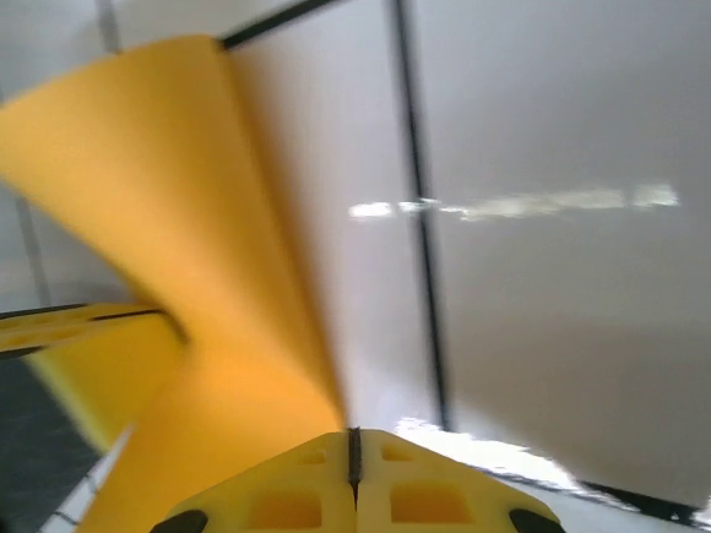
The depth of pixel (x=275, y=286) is 11.9 cm.
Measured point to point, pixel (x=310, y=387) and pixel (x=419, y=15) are 8.7 cm apart.
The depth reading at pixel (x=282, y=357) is 12.2 cm.
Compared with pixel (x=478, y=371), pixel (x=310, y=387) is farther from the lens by 2.6 cm.
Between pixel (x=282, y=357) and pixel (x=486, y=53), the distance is 8.2 cm.
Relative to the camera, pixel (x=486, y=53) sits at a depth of 8.5 cm.
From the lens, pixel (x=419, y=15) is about 9.0 cm away.
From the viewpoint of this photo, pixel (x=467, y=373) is 9.9 cm away.
